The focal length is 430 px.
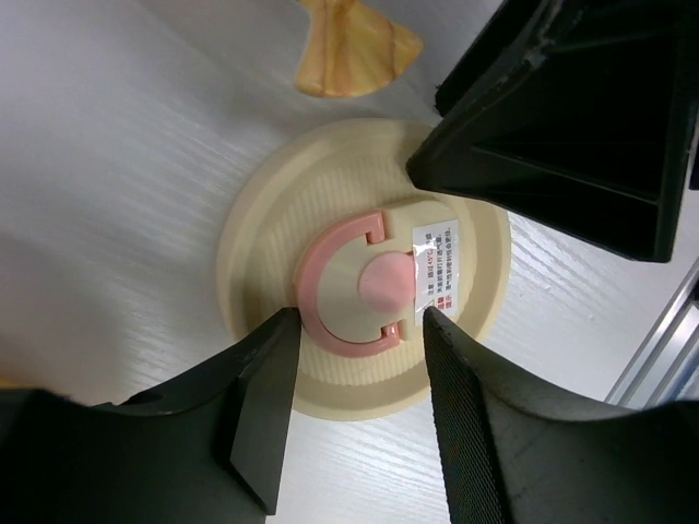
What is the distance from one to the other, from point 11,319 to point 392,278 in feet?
0.406

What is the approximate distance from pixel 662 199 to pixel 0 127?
0.536 feet

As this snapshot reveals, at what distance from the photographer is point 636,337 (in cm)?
26.4

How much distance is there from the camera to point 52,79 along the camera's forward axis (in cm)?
11.5

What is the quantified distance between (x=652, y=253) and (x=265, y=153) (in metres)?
0.115

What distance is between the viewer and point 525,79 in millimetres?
92

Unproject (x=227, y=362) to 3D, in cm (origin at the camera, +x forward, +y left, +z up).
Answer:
(9.4, 2.8, -2.2)

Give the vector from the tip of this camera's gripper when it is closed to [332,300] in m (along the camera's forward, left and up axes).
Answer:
(0.008, 0.009, 0.005)

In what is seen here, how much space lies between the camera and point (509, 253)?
18.2 centimetres

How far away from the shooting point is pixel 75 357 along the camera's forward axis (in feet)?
0.452

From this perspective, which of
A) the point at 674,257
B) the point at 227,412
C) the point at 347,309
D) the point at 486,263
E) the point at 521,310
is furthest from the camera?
the point at 674,257

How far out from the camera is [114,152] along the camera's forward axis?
12.6 cm

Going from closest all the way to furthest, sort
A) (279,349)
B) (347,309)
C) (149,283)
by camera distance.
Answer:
(279,349)
(149,283)
(347,309)

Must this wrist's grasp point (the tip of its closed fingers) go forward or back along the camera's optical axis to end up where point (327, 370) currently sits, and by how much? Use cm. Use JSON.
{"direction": "forward", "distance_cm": 1.9}

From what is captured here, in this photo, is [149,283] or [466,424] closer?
[466,424]

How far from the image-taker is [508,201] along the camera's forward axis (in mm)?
133

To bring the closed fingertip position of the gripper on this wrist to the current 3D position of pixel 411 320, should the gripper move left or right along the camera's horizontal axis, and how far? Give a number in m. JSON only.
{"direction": "right", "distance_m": 0.022}

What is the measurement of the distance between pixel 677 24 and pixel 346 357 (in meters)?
0.136

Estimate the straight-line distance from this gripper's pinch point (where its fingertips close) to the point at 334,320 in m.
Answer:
0.014

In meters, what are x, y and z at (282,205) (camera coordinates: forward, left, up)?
(0.146, 0.025, 0.019)

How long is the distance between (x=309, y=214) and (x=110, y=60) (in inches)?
2.89

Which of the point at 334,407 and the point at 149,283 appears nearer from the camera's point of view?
the point at 149,283

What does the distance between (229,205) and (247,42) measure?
5.1 cm

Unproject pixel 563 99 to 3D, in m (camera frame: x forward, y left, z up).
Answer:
(0.094, -0.046, 0.036)

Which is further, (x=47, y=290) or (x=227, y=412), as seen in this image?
(x=47, y=290)

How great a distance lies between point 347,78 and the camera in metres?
0.092

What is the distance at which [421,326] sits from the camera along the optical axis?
0.577 ft
